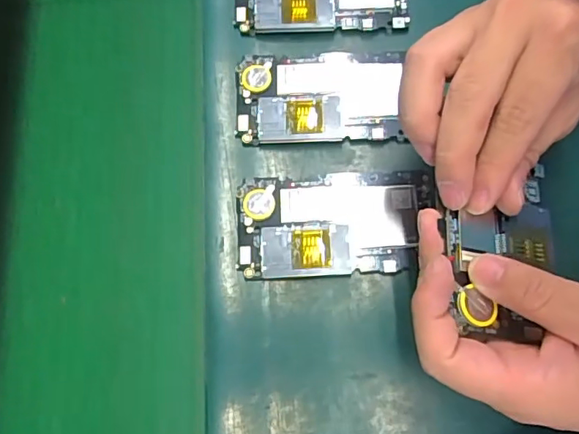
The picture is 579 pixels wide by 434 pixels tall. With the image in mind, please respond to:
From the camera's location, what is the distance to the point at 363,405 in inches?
12.48

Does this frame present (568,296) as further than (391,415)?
No

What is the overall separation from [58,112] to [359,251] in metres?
0.236

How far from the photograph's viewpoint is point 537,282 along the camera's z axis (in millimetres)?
222

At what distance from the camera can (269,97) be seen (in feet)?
1.207

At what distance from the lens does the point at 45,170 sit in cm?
38.5

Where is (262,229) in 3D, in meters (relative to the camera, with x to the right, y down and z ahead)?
(-0.017, 0.008, 0.341)

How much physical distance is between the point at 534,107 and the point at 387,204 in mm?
128

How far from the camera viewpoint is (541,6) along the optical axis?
0.233 meters

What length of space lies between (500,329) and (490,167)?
7.6 centimetres

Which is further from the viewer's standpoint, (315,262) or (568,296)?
(315,262)

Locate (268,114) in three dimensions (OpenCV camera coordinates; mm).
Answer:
(-14, -70, 365)

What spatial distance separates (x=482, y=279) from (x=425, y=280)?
33 millimetres

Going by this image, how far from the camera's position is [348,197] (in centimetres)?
34.5

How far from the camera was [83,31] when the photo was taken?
41.5 cm

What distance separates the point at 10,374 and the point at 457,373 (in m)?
0.287

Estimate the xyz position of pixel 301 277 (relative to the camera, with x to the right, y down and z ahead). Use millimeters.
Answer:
(8, 38, 337)

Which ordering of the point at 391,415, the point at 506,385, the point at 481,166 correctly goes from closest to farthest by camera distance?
the point at 506,385, the point at 481,166, the point at 391,415

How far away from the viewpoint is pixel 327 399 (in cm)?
31.9

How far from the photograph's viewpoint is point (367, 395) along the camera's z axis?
318 mm

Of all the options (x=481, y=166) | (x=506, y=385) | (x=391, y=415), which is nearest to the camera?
(x=506, y=385)

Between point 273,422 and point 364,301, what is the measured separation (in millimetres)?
90
